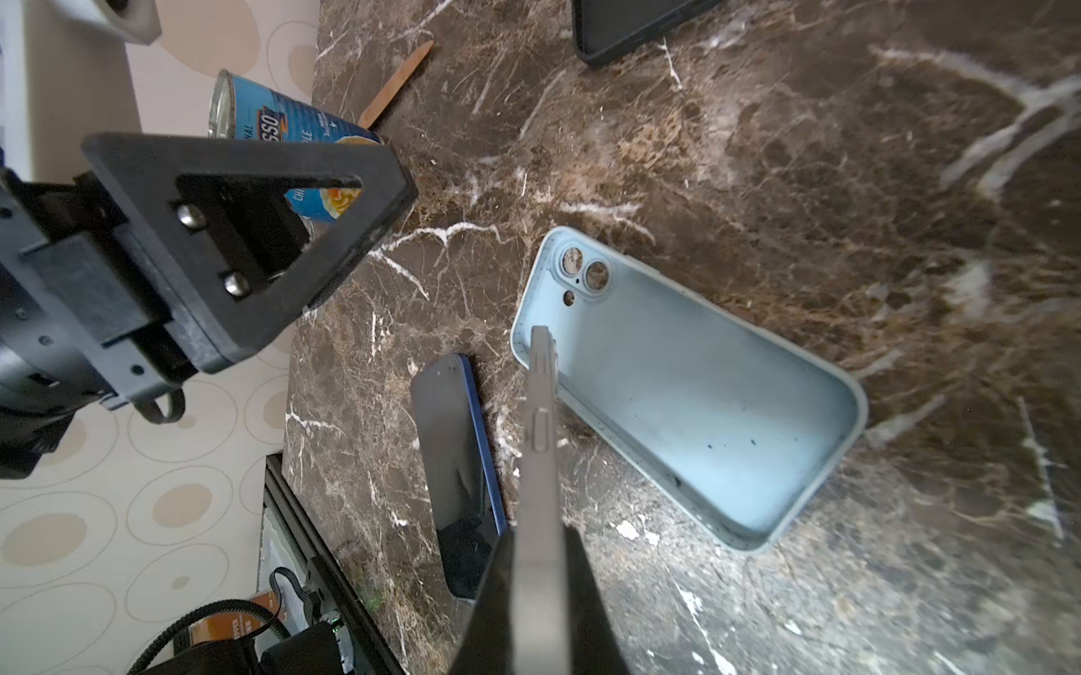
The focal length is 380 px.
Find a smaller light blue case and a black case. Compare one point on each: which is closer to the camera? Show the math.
Smaller light blue case: pixel (722, 409), depth: about 15.2 cm
Black case: pixel (613, 26), depth: about 18.4 cm
Comparison: 15.2 < 18.4
Answer: smaller light blue case
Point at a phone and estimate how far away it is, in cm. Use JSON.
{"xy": [456, 453], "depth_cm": 25.2}
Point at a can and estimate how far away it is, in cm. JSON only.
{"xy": [257, 113], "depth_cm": 25.7}
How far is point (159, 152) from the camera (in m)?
0.108
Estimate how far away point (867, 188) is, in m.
0.125
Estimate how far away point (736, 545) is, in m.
0.143
